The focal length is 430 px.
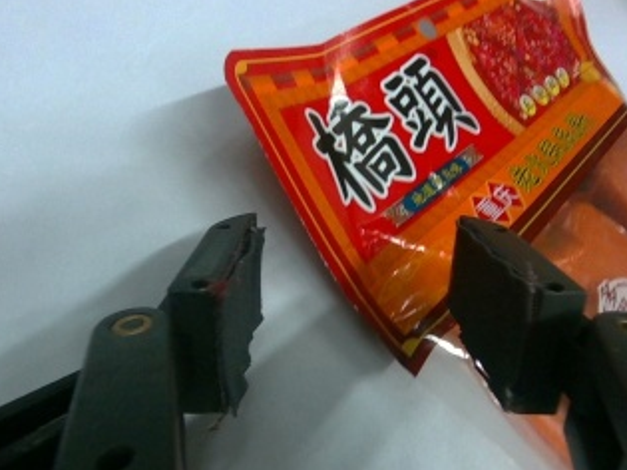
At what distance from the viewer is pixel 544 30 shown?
17.9 centimetres

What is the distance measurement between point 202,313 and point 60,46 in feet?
0.321

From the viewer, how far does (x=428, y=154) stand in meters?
0.134

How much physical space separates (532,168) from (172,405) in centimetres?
13.8

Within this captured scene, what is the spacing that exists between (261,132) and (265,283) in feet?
0.123

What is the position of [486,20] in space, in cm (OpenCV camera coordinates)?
(6.7, -8.2, 16.5)

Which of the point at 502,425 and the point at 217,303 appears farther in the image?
the point at 502,425

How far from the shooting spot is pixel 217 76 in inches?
5.22

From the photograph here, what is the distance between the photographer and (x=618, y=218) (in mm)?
143

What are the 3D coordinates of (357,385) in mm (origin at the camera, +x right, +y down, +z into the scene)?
(11, 37, 107)

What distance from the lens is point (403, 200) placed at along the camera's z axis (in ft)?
0.410

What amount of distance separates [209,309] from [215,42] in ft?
0.342

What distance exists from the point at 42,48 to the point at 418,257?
11.7 centimetres

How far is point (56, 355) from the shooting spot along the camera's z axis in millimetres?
88

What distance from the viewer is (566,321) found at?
0.225ft

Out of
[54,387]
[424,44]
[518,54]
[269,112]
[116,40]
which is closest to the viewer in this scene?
[54,387]

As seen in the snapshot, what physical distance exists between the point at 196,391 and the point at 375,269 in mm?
59

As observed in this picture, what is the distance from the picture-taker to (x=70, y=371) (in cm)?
8.8

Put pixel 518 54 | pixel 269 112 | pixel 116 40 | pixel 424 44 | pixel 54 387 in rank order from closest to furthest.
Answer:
pixel 54 387, pixel 269 112, pixel 116 40, pixel 424 44, pixel 518 54

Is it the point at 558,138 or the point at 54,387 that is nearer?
the point at 54,387

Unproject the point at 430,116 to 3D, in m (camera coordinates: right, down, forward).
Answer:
(0.038, -0.038, 0.139)

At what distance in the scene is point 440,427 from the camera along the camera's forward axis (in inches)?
4.33

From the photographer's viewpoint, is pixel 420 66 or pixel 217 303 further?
pixel 420 66
